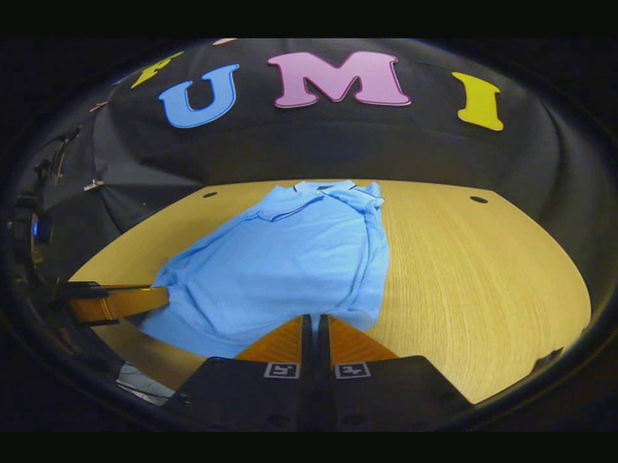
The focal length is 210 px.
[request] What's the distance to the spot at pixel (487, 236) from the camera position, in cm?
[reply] Estimated at 29cm.
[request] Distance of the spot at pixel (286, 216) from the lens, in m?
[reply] About 0.42m from the camera.
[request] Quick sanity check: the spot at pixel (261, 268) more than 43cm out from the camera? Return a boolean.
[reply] false
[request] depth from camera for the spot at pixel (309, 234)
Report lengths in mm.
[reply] Roughly 342mm from the viewpoint.
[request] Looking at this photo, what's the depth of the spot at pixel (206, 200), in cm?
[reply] Maybe 63cm.
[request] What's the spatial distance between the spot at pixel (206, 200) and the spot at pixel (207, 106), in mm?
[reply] It's about 383mm.
